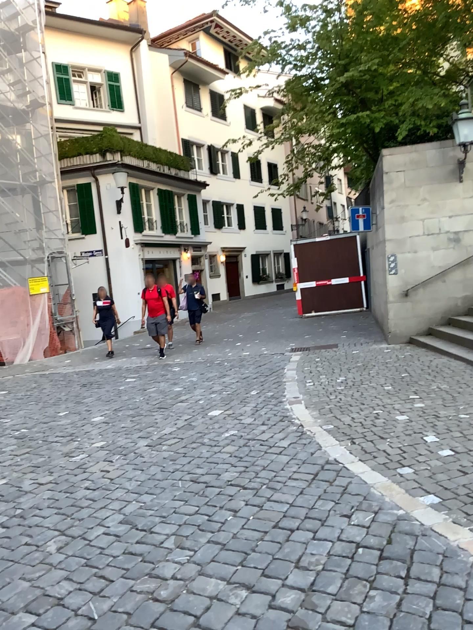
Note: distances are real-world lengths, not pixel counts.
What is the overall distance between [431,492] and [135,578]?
181 cm

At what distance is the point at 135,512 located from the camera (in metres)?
3.29

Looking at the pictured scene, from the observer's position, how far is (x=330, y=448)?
13.7 feet

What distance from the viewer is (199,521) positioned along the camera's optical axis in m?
3.08

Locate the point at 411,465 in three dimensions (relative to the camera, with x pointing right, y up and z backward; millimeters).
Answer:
(1225, -1094, -3645)

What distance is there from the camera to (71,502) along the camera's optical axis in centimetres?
352

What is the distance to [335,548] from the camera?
265 cm

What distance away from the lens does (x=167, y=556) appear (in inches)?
107

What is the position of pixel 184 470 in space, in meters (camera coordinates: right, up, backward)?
(-0.38, -1.23, -3.96)

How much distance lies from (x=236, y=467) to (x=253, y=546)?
3.92ft

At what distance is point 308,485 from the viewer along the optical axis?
3.50 metres

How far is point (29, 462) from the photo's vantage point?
14.4 ft

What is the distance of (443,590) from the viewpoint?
2256 mm

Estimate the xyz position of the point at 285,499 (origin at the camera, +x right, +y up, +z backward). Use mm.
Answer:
(317, -1206, -3297)
